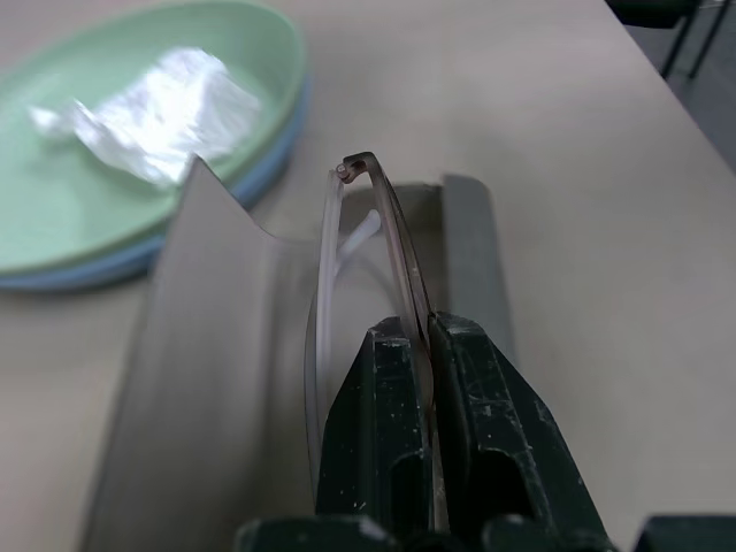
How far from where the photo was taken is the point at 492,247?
131 millimetres

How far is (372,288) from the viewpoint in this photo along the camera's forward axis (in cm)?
13.7

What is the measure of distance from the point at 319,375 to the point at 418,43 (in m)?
0.195

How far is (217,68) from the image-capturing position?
225 mm

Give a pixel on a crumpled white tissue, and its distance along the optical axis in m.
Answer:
(151, 104), 0.222 m

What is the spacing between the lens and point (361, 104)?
21.3cm

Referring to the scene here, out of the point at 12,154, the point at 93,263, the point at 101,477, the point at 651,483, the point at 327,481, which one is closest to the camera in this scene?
the point at 327,481

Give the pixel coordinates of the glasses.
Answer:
[366, 230]

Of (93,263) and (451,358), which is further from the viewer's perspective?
(93,263)

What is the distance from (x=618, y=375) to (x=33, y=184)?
10.06 inches

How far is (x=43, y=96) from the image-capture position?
249 millimetres

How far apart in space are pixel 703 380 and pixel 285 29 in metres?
0.222

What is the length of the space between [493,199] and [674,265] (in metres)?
0.064

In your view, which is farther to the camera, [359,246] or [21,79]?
[21,79]

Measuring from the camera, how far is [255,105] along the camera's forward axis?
0.212 meters

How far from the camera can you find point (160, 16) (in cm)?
26.0

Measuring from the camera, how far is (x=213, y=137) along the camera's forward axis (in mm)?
203

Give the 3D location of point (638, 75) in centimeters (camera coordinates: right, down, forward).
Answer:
(12.5, -9.5, 20.8)

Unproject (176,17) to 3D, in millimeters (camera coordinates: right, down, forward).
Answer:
(-111, -151, 258)
